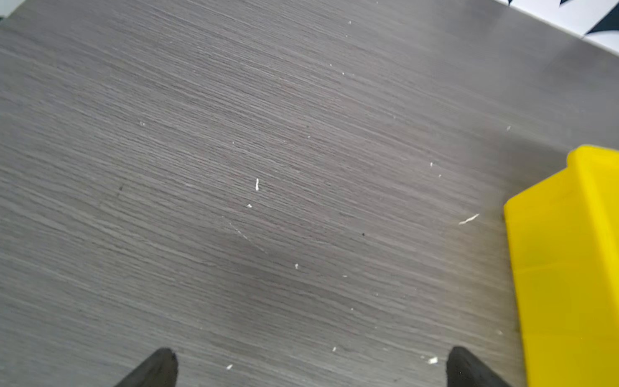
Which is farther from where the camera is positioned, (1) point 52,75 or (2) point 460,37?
(2) point 460,37

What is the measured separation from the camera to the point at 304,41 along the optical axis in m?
0.305

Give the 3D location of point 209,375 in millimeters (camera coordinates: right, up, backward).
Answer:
(-62, -105, -165)

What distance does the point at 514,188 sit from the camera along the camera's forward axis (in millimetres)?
276

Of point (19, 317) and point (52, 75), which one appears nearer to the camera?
point (19, 317)

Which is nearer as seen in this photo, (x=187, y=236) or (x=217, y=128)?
(x=187, y=236)

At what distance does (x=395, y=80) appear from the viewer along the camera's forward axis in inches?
12.06

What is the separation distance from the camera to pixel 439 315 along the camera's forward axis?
0.689 feet

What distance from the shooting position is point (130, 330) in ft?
0.547

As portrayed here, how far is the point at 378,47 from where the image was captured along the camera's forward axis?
32.4 centimetres

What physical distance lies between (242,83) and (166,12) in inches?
4.31

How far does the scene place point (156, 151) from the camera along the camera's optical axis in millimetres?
219

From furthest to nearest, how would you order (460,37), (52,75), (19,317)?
(460,37) → (52,75) → (19,317)

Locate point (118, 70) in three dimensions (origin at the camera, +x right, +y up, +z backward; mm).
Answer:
(-166, 99, -244)

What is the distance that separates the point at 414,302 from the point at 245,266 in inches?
5.08

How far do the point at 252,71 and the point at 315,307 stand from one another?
20.8cm

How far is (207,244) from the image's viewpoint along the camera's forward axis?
0.197m

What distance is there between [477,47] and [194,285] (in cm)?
40.6

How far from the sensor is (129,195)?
0.201m

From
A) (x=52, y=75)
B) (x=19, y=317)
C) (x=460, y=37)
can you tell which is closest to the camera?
(x=19, y=317)

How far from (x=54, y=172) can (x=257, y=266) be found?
6.29 inches

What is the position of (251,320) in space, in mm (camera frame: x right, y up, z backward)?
(-39, -80, -183)

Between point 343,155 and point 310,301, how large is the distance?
121mm
